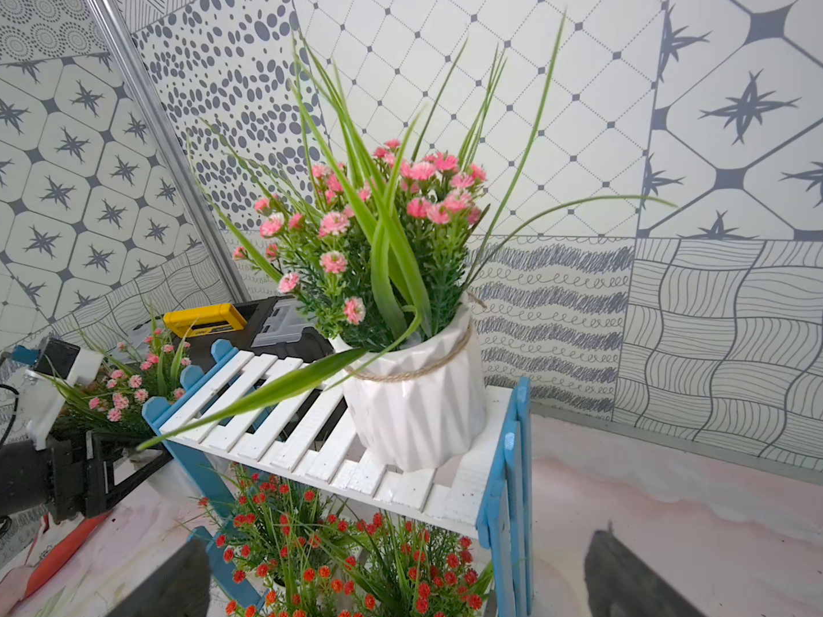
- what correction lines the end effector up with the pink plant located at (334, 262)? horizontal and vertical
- That's 23mm left and 46mm up.
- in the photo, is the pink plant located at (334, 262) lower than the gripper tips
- No.
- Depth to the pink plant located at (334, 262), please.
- 148mm.
